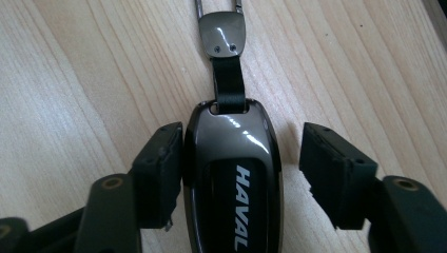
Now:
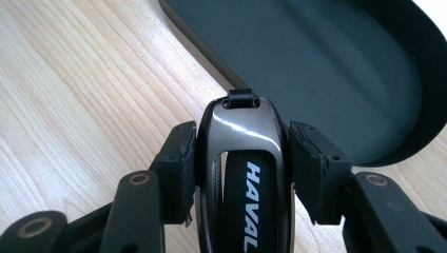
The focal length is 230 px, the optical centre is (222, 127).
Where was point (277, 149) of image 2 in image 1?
moved
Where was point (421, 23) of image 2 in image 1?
out of view
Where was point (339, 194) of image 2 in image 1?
on the gripper
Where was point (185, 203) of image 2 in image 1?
on the gripper
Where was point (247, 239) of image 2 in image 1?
moved
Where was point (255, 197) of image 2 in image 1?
moved
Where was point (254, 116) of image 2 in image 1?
moved
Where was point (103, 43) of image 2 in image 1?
out of view
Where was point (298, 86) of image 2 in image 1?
out of view
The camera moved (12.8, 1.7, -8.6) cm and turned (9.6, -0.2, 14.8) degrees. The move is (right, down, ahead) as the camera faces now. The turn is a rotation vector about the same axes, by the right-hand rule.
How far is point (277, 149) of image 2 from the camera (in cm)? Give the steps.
Match in image 1: it moved, so can't triangulate
Depth ≈ 9.0 cm
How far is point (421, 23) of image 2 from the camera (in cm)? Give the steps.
Match in image 1: out of view, so can't triangulate
Depth ≈ 19.3 cm
